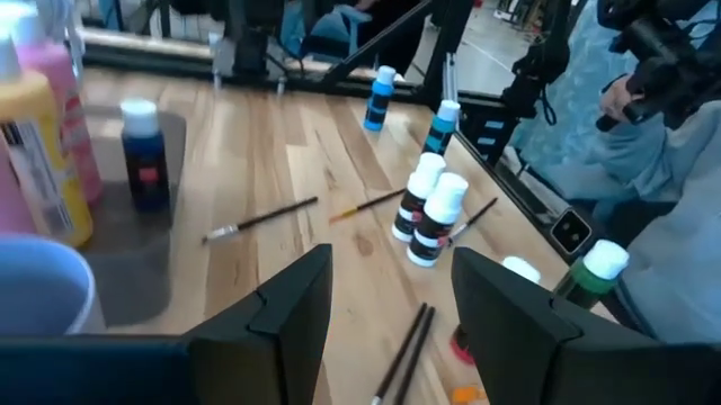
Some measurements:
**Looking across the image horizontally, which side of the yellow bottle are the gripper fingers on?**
right

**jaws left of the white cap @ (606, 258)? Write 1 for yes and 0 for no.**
1

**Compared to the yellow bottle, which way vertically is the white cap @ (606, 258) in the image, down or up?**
down

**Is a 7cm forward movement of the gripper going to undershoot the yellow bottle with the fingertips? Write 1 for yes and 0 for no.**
1

